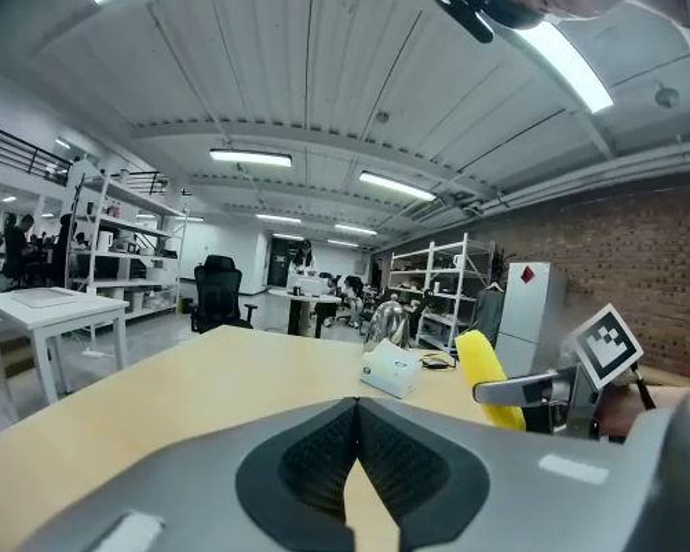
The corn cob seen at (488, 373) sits 20 cm from the camera.
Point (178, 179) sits 342 cm from the camera.
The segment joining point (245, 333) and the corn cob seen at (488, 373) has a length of 81 cm.
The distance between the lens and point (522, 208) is 246 cm.
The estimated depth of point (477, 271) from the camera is 284 cm.
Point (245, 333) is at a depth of 76 cm.
